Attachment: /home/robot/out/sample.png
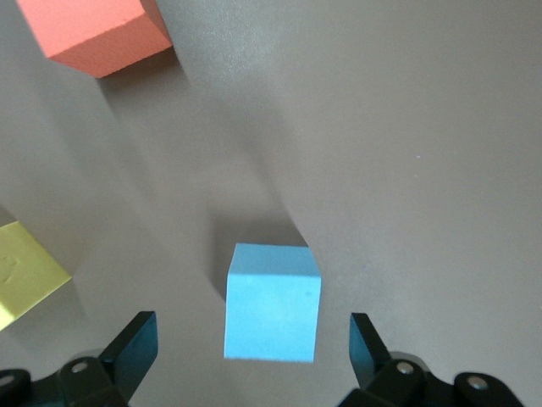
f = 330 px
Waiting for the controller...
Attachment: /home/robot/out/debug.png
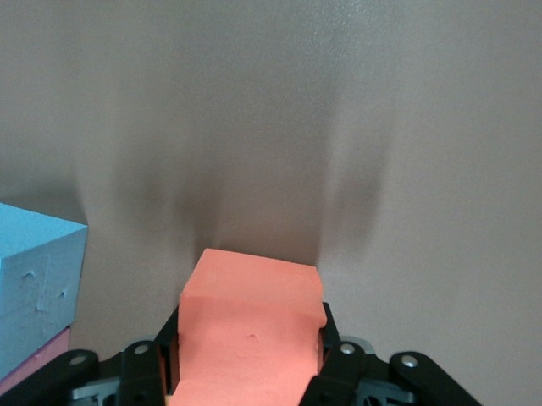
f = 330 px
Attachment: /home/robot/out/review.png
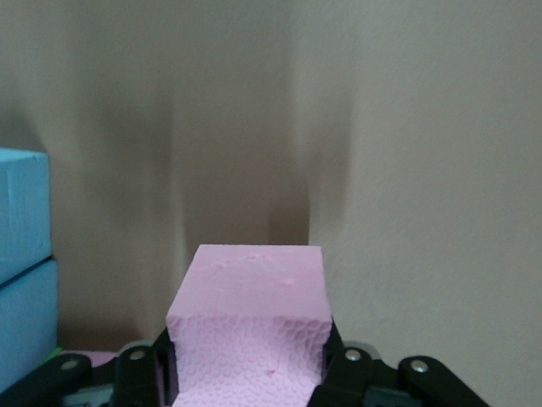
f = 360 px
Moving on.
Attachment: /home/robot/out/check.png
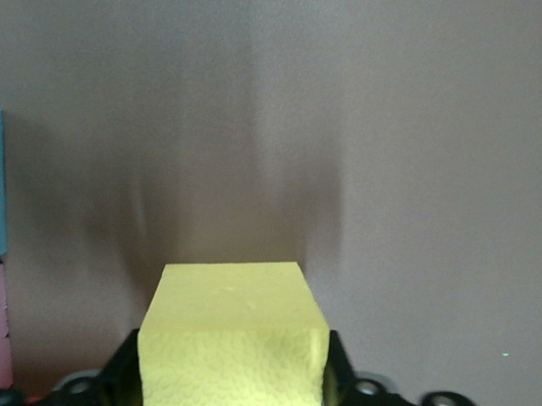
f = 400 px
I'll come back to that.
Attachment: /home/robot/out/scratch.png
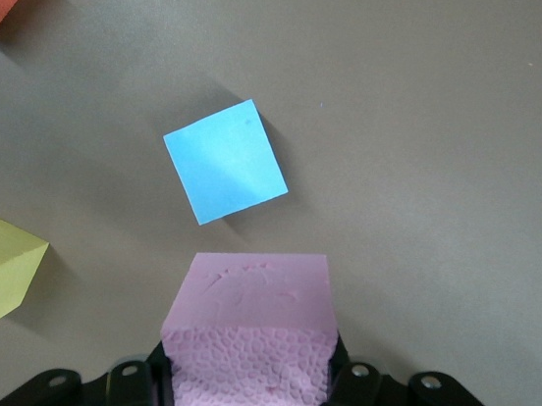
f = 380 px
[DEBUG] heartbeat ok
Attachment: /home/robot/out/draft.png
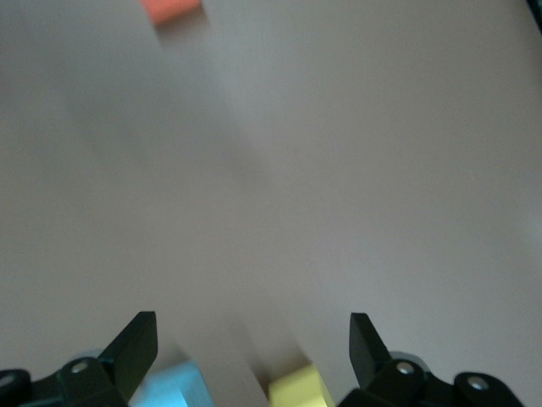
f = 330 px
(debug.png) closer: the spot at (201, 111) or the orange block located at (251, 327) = the orange block located at (251, 327)
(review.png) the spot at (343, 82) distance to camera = 18.2 centimetres
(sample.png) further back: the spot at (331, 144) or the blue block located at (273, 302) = the spot at (331, 144)
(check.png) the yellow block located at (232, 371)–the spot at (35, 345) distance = 10.8 centimetres
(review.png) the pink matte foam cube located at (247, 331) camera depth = 12.4 centimetres
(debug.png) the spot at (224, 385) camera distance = 12.9 centimetres
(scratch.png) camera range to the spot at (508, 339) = 31.3 centimetres
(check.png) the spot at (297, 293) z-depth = 15.0 centimetres
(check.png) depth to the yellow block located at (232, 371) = 12.6 centimetres
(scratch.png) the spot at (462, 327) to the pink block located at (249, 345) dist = 25.8 centimetres
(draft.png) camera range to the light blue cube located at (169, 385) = 33.6 centimetres
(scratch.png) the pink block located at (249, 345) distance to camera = 12.4 centimetres
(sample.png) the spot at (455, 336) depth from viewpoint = 28.2 centimetres
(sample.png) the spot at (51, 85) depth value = 23.4 centimetres
